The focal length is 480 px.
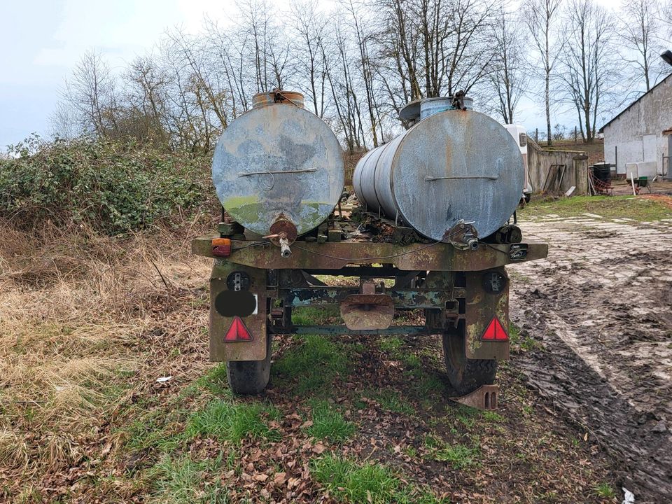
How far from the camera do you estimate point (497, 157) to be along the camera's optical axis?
10.5 ft

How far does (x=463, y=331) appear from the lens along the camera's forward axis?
146 inches

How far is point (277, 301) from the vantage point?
12.4 ft

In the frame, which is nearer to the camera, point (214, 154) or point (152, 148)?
point (214, 154)

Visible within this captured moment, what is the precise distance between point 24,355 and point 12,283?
2.52 meters

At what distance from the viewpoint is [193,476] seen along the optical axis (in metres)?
2.90

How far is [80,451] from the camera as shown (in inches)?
129

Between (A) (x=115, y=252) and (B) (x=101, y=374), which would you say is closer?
(B) (x=101, y=374)

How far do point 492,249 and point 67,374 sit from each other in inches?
147

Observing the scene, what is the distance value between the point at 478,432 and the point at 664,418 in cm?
139

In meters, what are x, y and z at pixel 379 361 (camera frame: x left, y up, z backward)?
(-0.42, -1.06, -4.65)

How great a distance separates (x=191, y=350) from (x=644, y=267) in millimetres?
6787

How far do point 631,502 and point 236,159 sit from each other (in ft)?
10.3

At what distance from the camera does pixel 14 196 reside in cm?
778

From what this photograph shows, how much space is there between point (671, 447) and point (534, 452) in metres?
0.90

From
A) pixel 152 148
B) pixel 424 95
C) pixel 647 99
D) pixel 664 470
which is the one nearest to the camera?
pixel 664 470

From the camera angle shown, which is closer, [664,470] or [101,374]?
[664,470]

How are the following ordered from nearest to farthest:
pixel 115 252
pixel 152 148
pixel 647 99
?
pixel 115 252 → pixel 152 148 → pixel 647 99

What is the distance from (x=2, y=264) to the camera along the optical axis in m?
6.84

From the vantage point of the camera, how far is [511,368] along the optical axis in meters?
4.61

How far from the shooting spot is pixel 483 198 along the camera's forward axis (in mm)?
3207

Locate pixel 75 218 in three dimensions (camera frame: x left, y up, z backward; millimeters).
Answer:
(4182, 535, -7695)

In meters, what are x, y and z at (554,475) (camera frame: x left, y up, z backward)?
(-1.37, -1.41, -3.01)
